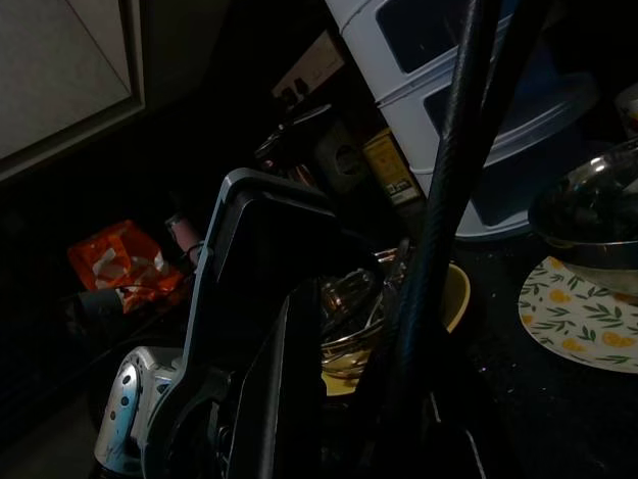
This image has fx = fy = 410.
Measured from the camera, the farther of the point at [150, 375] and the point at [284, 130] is the point at [284, 130].
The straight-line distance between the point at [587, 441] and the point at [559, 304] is 0.121 meters.
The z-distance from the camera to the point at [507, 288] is 0.396 meters.
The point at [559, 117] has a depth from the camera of 0.412 meters.
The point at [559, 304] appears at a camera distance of 0.328 meters.
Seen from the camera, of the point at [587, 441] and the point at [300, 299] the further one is the point at [587, 441].
